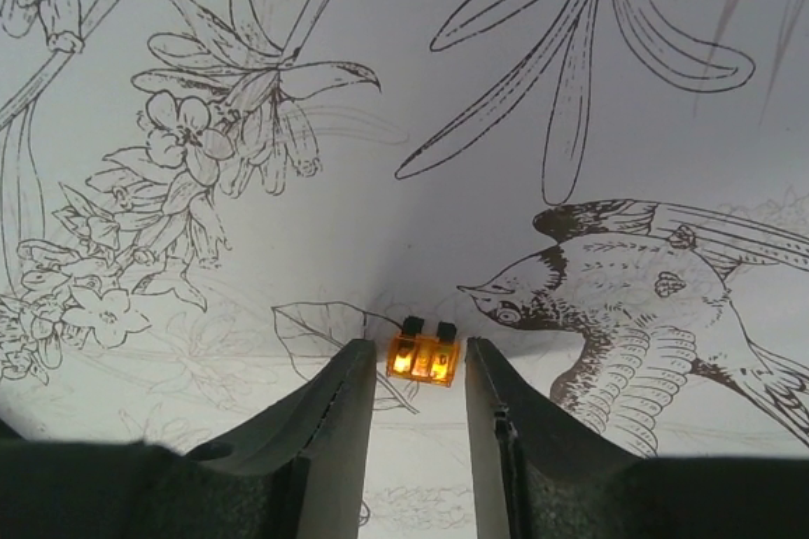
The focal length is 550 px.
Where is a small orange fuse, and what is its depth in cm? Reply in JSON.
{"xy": [423, 359], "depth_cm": 14.8}
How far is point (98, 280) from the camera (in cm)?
14.3
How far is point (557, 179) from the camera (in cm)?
13.0
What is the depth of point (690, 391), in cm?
15.6
